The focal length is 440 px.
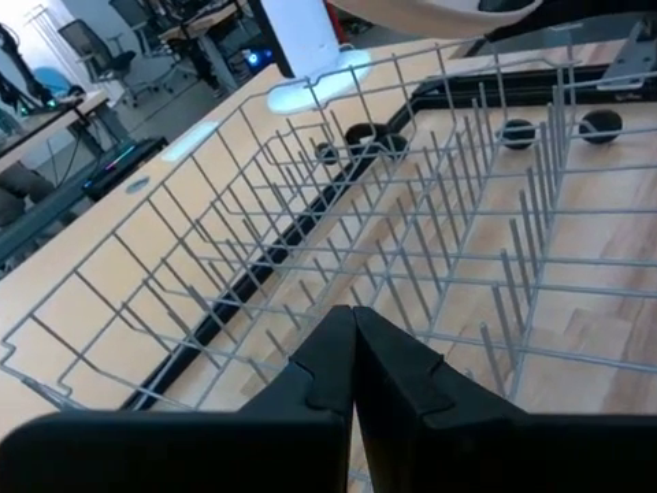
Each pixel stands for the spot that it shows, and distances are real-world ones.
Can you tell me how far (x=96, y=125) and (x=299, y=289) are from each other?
8.260 feet

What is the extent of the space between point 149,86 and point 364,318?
237.24 inches

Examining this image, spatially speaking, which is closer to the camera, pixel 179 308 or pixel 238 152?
pixel 179 308

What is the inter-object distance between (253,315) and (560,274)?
0.352 metres

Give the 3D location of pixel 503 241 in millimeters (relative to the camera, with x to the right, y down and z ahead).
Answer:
(192, -5, 497)

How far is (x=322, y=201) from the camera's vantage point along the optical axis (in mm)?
687

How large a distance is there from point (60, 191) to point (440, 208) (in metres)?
2.361

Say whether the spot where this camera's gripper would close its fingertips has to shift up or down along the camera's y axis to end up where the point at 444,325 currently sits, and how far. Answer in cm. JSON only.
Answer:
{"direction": "down", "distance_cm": 5.9}

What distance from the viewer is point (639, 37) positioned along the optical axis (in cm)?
65.2

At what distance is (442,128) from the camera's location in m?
0.718

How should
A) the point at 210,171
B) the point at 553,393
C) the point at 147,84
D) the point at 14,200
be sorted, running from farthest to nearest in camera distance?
the point at 147,84, the point at 14,200, the point at 210,171, the point at 553,393

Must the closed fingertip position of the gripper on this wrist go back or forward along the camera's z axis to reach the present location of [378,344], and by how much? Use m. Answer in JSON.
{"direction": "back", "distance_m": 0.028}

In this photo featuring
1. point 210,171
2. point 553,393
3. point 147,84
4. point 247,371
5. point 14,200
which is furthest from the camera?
point 147,84

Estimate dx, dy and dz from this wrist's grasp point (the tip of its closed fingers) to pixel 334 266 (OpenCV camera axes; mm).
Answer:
(2, 6, 466)

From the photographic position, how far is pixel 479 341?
397mm

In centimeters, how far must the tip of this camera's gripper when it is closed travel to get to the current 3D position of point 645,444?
7.7

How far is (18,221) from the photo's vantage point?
223.6 cm

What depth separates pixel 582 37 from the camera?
30.00 inches

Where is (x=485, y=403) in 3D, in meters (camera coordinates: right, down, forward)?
(0.021, 0.021, 0.061)

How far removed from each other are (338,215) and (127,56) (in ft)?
18.845

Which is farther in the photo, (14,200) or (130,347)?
(14,200)

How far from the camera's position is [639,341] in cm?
36.3

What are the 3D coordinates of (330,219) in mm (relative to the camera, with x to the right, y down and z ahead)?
(2, -39, 657)

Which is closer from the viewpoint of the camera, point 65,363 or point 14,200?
point 65,363

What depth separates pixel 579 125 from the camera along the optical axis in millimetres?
561

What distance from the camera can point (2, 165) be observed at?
2063mm

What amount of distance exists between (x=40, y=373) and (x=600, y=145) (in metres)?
0.850
